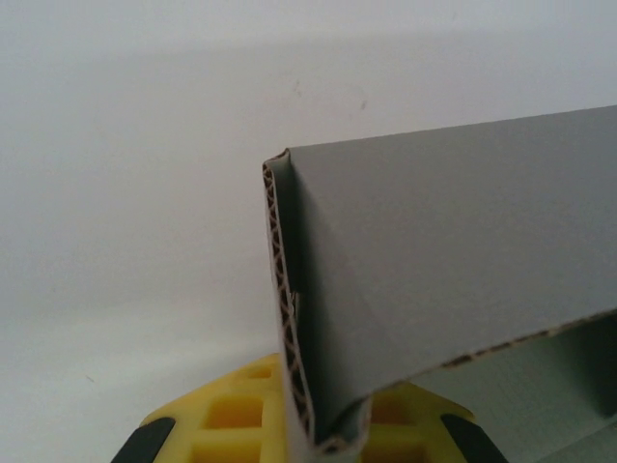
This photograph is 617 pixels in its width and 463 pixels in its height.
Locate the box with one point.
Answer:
(463, 242)

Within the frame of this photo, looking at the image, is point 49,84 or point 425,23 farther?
point 425,23

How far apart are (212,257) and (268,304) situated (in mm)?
35

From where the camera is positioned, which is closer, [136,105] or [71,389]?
[71,389]

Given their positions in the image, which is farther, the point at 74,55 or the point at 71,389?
the point at 74,55

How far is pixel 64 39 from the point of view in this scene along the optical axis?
191mm

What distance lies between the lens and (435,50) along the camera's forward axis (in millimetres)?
225

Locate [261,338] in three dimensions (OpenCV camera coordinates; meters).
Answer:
(-0.022, 0.051, 0.179)

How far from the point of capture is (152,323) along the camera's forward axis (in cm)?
17.3

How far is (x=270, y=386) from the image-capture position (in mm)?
73

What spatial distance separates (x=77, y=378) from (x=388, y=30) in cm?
24.3

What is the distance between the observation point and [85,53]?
191 mm

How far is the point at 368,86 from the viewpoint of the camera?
8.39 inches

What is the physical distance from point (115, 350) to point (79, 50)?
0.151 meters

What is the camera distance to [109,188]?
0.181 metres

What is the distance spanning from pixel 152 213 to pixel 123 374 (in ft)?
0.244

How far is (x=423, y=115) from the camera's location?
0.705 feet

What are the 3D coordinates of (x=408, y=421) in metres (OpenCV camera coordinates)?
(0.017, 0.032, 0.063)
